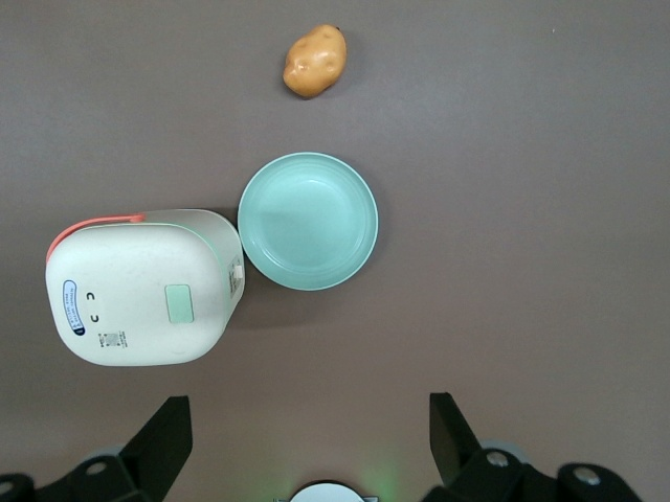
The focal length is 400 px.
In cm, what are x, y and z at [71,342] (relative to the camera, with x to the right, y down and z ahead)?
(-29.5, 10.0, 44.0)

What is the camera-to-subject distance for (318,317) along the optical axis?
24.89 inches

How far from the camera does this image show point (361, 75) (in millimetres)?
546

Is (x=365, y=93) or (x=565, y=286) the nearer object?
(x=365, y=93)

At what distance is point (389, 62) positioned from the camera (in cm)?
54.3

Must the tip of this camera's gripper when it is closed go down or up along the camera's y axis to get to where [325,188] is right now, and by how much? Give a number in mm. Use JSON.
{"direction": "up", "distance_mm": 144}

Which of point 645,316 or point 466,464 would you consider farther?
point 645,316

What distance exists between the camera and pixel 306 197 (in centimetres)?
58.3

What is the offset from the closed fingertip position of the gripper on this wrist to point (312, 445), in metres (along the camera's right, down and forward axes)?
(-0.037, 0.280, 0.535)

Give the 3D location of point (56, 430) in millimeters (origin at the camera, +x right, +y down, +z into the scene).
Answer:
(-480, 303, 676)

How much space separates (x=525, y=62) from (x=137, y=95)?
1.743ft

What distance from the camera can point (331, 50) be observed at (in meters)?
0.492

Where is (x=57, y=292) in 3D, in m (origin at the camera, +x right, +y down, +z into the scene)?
(-0.300, 0.043, 0.424)

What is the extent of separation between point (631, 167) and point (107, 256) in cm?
69.9

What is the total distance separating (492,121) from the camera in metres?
0.564

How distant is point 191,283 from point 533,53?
0.531 metres

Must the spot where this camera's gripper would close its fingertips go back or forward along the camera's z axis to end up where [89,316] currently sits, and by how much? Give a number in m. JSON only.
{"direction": "forward", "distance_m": 0.276}

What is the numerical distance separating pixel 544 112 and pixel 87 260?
23.82 inches

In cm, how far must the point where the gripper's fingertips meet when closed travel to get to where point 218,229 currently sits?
39.1

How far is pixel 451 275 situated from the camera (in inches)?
24.33

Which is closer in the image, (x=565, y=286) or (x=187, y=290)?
(x=187, y=290)

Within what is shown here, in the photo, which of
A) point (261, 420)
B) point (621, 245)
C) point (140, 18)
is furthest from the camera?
point (261, 420)

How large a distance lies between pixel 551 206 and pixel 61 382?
0.821 metres

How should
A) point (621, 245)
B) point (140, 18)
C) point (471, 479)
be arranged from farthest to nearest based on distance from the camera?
point (621, 245) > point (140, 18) > point (471, 479)

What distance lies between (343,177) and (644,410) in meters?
0.646

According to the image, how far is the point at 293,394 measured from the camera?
0.666 metres

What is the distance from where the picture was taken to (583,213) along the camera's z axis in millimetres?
597
